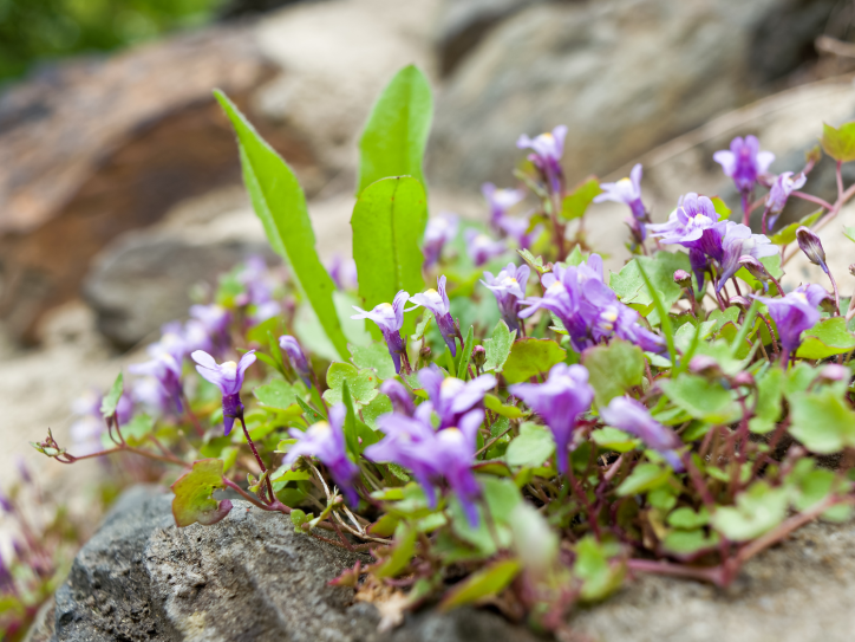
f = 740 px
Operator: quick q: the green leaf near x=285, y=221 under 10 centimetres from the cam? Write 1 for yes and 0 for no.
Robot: 0
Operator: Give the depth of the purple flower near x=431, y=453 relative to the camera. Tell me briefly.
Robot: Approximately 10.6 centimetres.
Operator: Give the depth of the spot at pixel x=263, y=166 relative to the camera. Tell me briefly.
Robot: Roughly 17.4 centimetres from the viewpoint.
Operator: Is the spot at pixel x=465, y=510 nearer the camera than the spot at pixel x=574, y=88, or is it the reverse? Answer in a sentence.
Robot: Pretty sure it's the spot at pixel x=465, y=510.
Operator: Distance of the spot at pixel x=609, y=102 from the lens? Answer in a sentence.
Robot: I'd say 33.3 centimetres.
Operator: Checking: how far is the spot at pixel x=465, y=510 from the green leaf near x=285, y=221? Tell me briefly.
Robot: About 9.6 centimetres.
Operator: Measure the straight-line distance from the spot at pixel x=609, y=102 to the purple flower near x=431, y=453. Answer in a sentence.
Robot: I get 26.2 centimetres.
